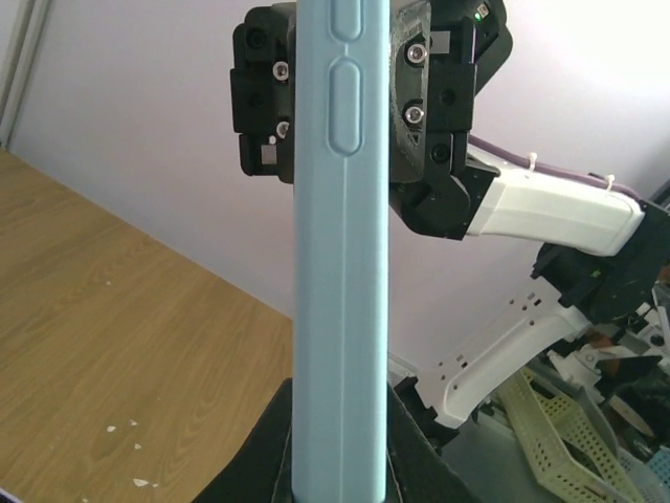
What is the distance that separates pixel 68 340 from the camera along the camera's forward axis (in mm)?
456

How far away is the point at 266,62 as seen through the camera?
0.544ft

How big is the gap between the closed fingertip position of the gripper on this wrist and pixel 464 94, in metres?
0.140

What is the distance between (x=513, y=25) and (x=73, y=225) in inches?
28.69

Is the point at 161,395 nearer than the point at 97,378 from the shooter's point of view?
No

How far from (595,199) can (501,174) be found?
0.112m

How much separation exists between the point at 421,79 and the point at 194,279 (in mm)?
599

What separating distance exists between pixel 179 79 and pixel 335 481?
2.427 feet

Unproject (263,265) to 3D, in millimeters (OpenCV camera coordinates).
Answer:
(-134, 19, 784)

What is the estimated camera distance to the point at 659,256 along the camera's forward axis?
1.231 feet

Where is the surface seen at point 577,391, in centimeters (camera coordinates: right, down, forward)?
(61.7, 34.3, 102.9)

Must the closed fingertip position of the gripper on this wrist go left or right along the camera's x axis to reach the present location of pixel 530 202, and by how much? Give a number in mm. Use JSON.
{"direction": "right", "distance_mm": 154}

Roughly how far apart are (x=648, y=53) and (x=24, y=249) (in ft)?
3.056

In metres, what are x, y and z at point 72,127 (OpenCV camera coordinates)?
(-0.454, -0.224, 0.708)

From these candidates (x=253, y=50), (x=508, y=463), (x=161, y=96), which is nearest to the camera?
(x=253, y=50)

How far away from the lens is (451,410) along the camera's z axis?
460mm

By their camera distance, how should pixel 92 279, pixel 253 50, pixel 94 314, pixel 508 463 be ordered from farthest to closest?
pixel 508 463 → pixel 92 279 → pixel 94 314 → pixel 253 50

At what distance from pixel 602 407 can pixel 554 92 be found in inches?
43.67

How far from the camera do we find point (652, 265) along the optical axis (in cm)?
38.0

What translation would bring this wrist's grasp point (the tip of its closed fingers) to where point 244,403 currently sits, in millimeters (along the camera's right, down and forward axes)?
(-115, 156, 431)

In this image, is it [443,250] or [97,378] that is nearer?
[97,378]

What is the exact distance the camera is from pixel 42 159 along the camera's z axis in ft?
2.399

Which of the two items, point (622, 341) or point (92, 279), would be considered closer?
point (92, 279)

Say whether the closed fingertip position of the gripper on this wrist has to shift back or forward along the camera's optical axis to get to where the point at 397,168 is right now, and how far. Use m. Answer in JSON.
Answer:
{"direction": "forward", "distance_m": 0.056}

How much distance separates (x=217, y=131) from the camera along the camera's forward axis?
69.7 centimetres

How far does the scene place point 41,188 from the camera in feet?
2.103

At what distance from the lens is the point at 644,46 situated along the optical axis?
2.022 ft
